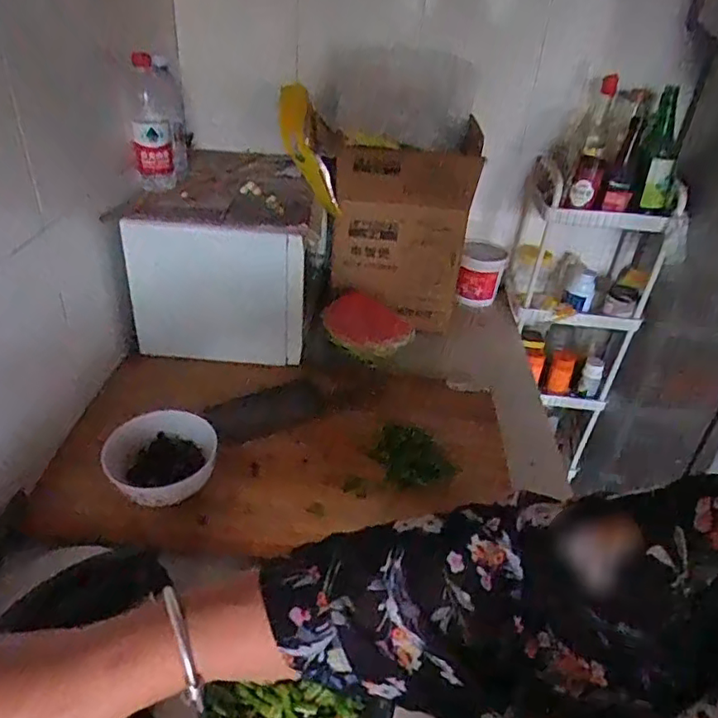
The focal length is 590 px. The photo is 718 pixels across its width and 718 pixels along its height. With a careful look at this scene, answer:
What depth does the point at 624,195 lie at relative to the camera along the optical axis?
1.271 meters

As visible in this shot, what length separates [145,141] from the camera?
1009 millimetres

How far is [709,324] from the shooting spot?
1.357 m

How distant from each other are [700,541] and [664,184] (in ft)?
3.959

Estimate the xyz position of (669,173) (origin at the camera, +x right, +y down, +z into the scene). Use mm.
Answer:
(663, -396, 1254)

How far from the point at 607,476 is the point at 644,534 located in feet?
4.698

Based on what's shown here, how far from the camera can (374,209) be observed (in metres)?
1.098

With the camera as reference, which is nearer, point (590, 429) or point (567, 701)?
point (567, 701)

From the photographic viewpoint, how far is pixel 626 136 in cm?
123.3

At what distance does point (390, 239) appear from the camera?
1.143m

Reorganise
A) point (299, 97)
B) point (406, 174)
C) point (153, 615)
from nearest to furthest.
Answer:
point (153, 615)
point (299, 97)
point (406, 174)

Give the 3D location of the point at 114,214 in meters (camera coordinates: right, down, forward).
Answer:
(-0.408, -0.241, 0.982)

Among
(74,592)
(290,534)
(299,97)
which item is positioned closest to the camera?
(74,592)

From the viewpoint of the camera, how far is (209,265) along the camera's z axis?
99.0 centimetres

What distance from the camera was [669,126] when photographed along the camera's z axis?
3.900 feet

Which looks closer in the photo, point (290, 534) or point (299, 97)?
point (290, 534)

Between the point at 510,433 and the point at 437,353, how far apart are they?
327 millimetres

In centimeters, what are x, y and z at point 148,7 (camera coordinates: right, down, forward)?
(-34.5, -57.7, 96.4)

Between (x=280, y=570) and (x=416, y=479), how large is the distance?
575 mm

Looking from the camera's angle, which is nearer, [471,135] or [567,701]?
[567,701]

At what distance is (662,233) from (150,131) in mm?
1071

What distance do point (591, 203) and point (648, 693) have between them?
1190 millimetres

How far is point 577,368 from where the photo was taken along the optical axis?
1.481 m
